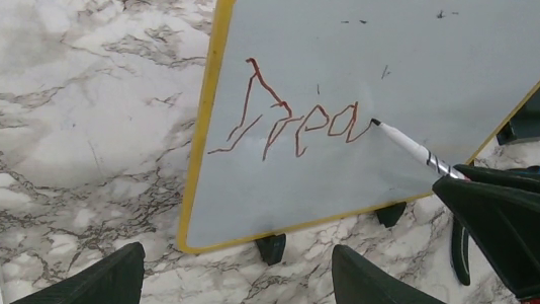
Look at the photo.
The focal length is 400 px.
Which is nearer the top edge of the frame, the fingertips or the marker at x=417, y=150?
The marker at x=417, y=150

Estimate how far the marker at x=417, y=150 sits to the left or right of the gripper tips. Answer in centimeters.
Right by 11.1 centimeters

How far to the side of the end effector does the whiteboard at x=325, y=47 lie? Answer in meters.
Right by 0.041 meters

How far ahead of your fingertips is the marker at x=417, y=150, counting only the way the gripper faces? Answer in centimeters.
Roughly 10.7 centimeters

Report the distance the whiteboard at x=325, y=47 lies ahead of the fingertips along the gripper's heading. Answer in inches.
Roughly 3.9 inches

